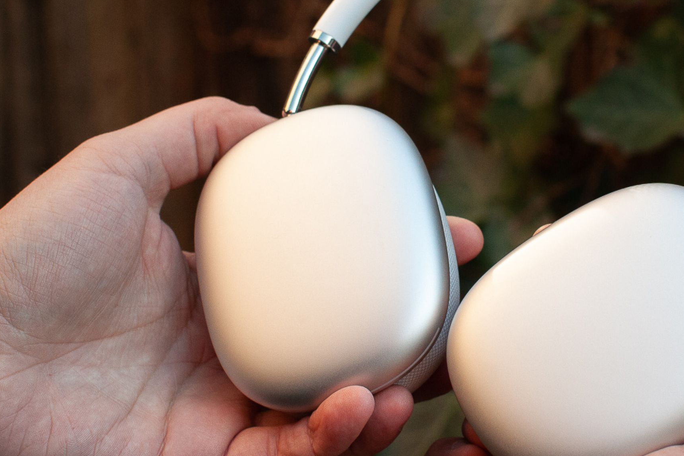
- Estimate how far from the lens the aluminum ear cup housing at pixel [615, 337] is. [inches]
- approx. 12.1 in
